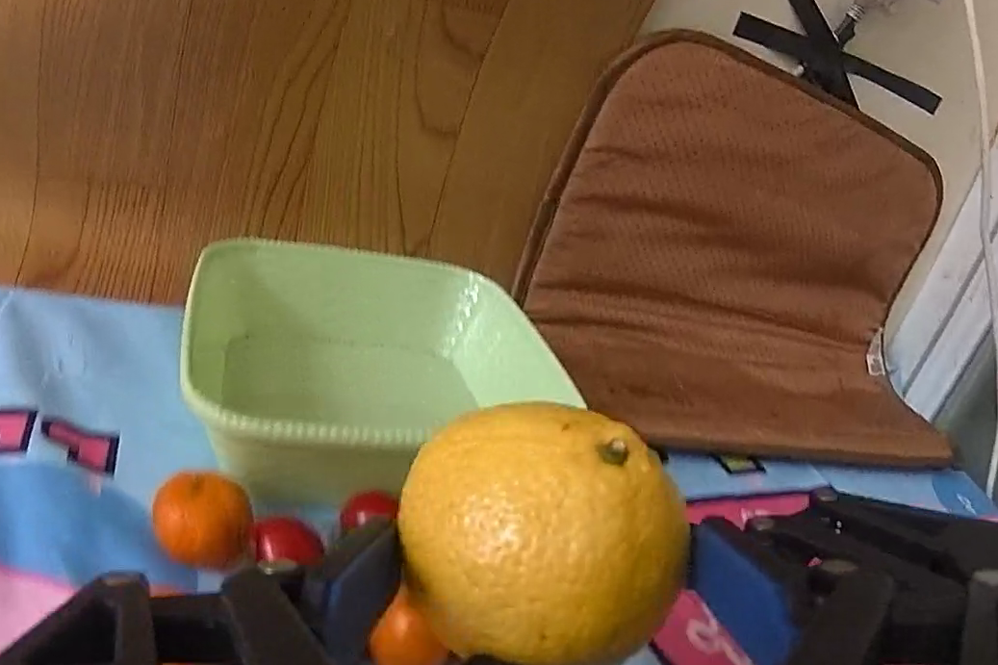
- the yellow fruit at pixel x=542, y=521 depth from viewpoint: 12.1 centimetres
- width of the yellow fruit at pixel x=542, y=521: 5.6 centimetres
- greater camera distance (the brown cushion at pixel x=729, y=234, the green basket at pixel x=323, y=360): the brown cushion
